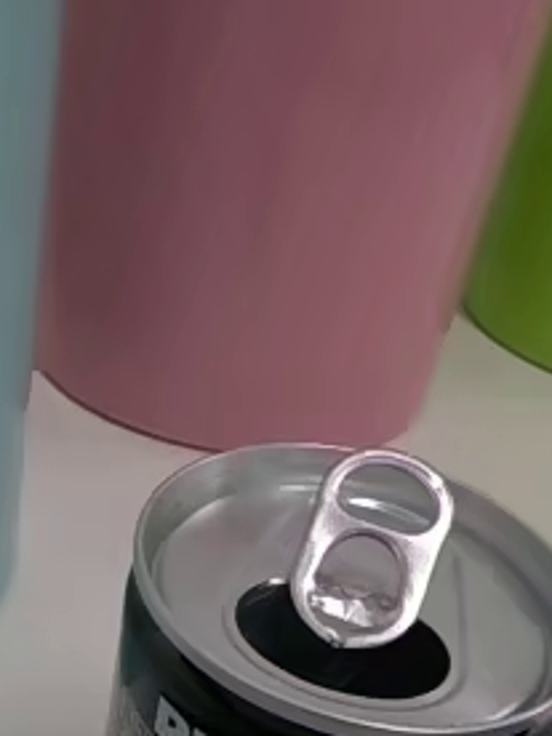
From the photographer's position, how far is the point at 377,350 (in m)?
0.340

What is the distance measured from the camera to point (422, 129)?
11.96 inches

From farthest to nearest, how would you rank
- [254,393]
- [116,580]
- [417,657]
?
[254,393] > [116,580] > [417,657]

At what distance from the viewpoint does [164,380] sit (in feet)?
1.094

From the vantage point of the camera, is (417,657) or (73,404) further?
(73,404)

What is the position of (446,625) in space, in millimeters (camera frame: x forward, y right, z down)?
(117, 19, 29)

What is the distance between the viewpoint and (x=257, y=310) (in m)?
0.319

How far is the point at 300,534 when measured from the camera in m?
0.126

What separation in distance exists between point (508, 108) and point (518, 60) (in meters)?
0.015

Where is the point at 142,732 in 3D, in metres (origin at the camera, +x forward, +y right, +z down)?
(0.111, -0.015, 0.040)

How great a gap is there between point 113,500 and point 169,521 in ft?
0.634

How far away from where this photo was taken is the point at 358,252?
0.315 meters

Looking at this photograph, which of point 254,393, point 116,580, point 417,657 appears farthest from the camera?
point 254,393

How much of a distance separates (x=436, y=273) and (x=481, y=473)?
73 mm

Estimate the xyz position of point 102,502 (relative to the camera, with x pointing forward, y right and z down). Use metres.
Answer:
(0.307, -0.051, 0.040)

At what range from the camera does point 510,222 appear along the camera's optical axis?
45.5 centimetres

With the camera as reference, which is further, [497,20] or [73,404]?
[73,404]

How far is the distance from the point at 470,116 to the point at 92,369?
13.6cm

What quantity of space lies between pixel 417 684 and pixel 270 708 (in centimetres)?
1.9

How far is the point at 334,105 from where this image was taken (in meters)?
0.292

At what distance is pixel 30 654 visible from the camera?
0.798 feet

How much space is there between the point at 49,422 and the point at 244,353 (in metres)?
0.070

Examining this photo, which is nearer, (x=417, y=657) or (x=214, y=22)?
(x=417, y=657)
